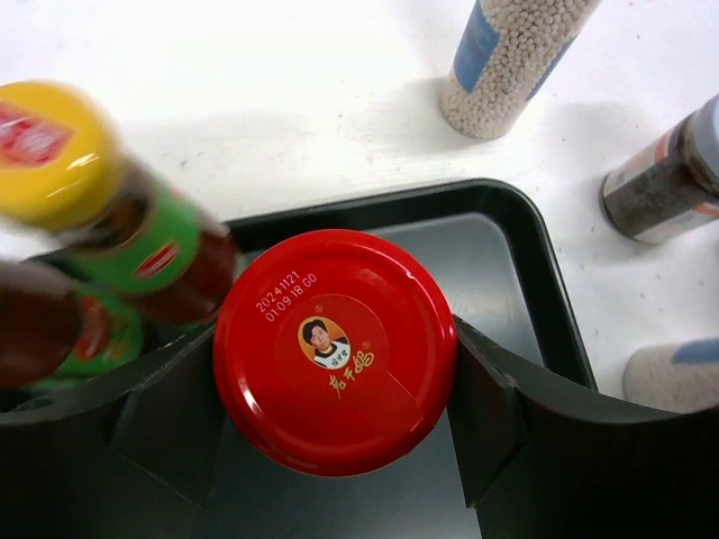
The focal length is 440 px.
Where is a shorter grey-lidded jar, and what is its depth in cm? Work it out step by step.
Location: (663, 193)
Edge pixels: (653, 143), (710, 221)
Span in the image = sqrt((710 - 653)**2 + (221 - 143)**2) = 97 px
Physical span ~ 5.6 cm
Distance from the camera = focal length * physical span / span in the image = 440 * 5.6 / 97 = 25.4 cm
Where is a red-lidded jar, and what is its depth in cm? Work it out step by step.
Location: (335, 337)
Edge pixels: (335, 230), (335, 475)
Span in the image = 475 - 230 = 245 px
Physical span ~ 6.4 cm
Distance from the camera = focal length * physical span / span in the image = 440 * 6.4 / 245 = 11.5 cm
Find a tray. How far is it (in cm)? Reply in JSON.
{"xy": [475, 233], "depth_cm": 29.7}
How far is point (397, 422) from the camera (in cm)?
11.2
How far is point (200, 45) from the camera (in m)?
0.322
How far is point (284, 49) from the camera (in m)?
0.325
